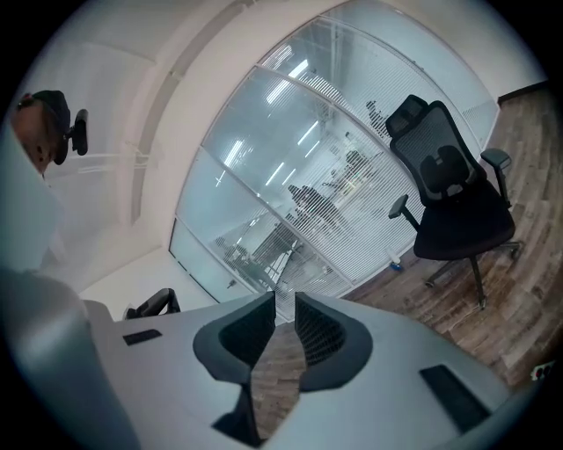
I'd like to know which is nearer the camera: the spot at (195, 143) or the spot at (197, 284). spot at (195, 143)
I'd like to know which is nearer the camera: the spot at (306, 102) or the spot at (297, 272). spot at (306, 102)
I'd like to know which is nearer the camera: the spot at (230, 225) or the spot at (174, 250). spot at (230, 225)
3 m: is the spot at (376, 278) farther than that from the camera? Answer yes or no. no
